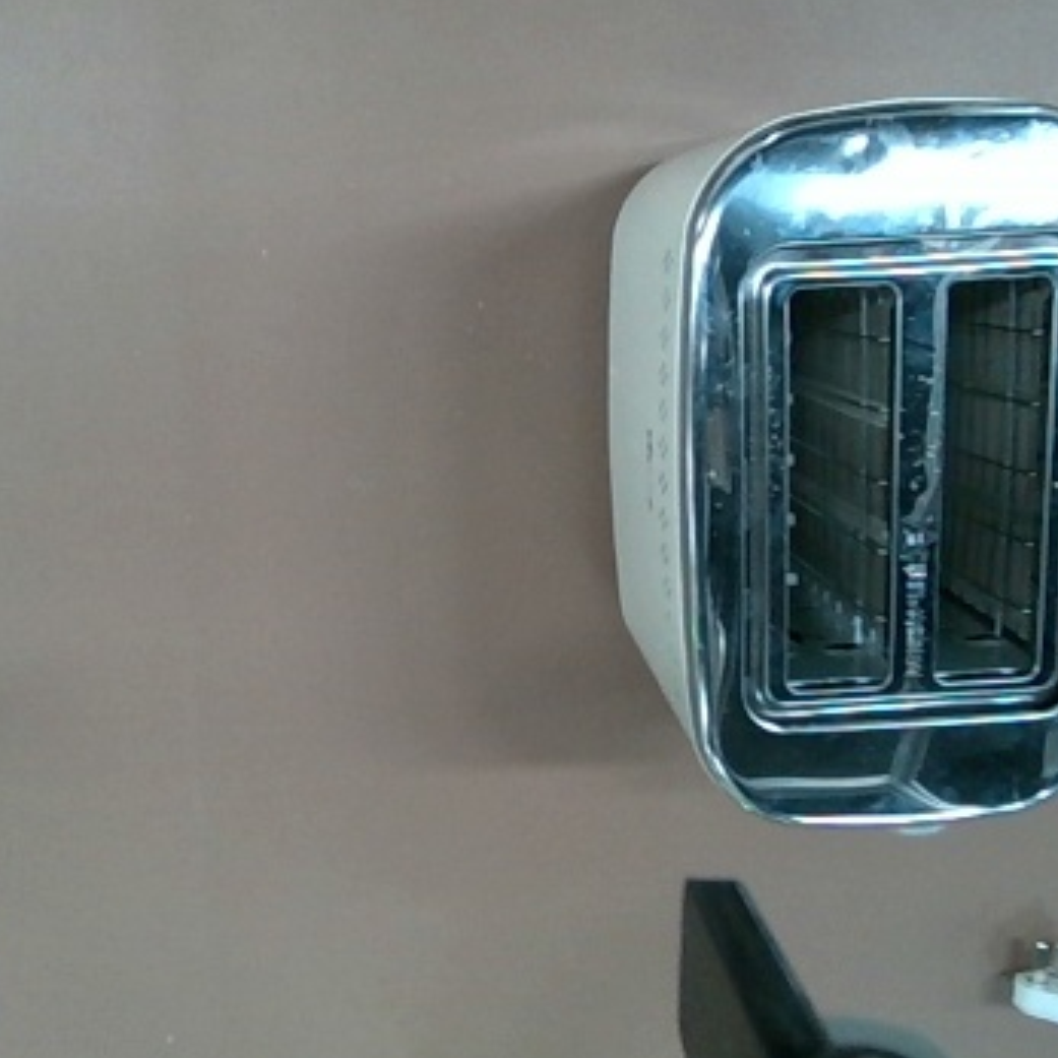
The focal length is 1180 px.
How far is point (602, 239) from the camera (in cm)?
55.6
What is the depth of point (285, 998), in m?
0.625
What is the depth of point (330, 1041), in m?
0.630
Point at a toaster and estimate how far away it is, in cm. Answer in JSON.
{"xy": [904, 474], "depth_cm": 40.3}
